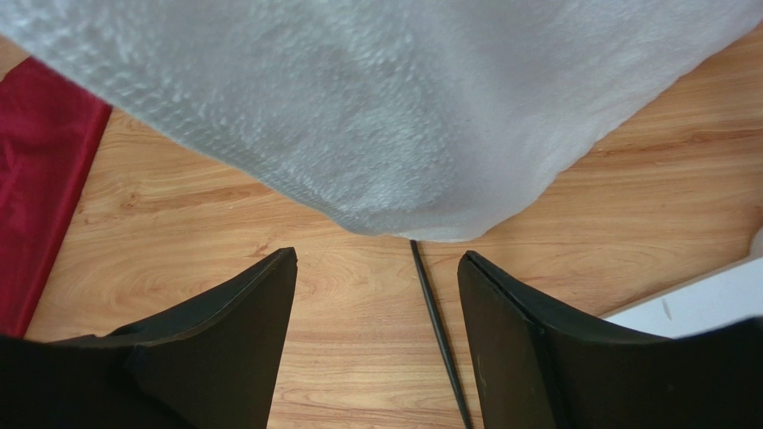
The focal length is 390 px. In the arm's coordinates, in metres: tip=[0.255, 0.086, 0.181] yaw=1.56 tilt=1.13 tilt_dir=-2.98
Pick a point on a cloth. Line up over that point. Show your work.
Cloth: at (406, 111)
Where the gripper would land: (450, 278)
Offset right in the picture ≈ 0.031 m, ignoring height (the point only appears left of the landing spot because of the viewpoint)
Offset up in the picture ≈ 0.024 m
Picture right, in the arm's axes = (cos(yaw), sin(yaw)) = (cos(1.56), sin(1.56)) = (0.011, 1.000)
Picture up, in the arm's axes = (-sin(yaw), cos(yaw)) = (-1.000, 0.011)
Move = offset right × picture right + offset up × picture up = 0.031 × (0.011, 1.000) + 0.024 × (-1.000, 0.011) = (-0.024, 0.031) m
Target = tip + move = (0.255, 0.086) + (-0.024, 0.031) = (0.231, 0.117) m
Length of the move = √((-0.024)² + 0.031²) = 0.039 m
Lined up before moving (within 0.02 m)? 0.039 ≥ 0.02, so no
